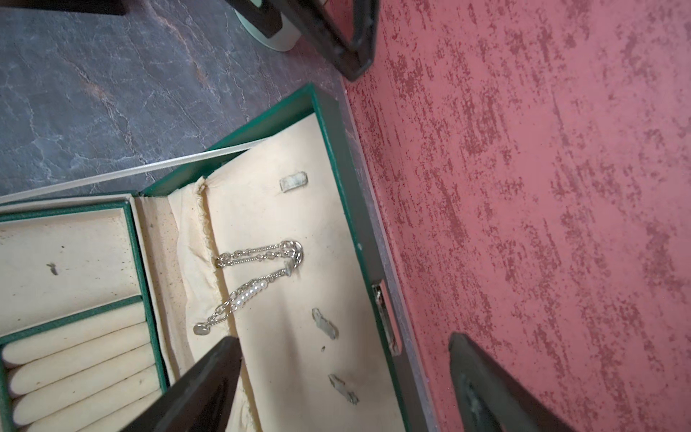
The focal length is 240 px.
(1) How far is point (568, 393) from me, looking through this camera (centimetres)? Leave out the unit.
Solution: 33.2
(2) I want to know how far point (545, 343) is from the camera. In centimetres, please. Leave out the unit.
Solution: 33.9
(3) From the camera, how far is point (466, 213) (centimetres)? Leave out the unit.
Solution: 38.0
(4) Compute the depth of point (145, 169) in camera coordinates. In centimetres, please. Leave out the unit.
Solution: 22.4
